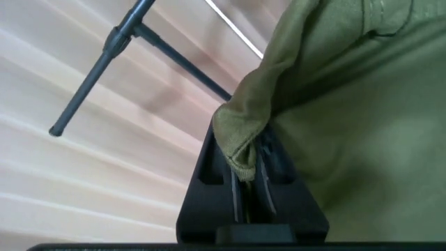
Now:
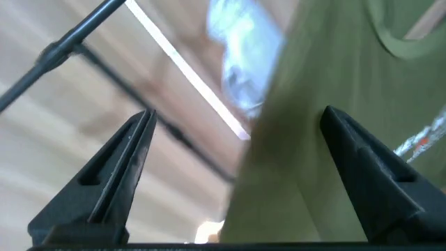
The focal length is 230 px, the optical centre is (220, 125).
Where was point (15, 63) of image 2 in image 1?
[83, 51]
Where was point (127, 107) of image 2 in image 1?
[184, 81]
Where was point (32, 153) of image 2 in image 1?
[109, 132]
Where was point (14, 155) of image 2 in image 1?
[96, 134]
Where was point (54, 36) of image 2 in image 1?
[111, 19]
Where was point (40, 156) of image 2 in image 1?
[115, 134]
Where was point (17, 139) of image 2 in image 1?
[95, 121]
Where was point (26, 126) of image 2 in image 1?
[100, 109]
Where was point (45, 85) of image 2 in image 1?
[110, 68]
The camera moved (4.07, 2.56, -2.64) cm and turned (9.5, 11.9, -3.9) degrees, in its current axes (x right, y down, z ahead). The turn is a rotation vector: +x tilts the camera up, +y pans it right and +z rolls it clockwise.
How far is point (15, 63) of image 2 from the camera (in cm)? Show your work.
Same point in image 1: (83, 51)
Lens distortion: small
Without the rotation = (83, 51) rotated by (-9.5, -11.9, 3.9) degrees = (22, 71)
Shift in y = 71 - 63 = 8 px, too small to triangulate
Depth ≈ 53.9 cm
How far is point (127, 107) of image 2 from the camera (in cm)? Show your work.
Same point in image 1: (184, 81)
Lens distortion: small
Without the rotation = (184, 81) rotated by (-9.5, -11.9, 3.9) degrees = (136, 114)
Shift in x = 136 - 127 = 9 px, too small to triangulate
Depth ≈ 77.0 cm
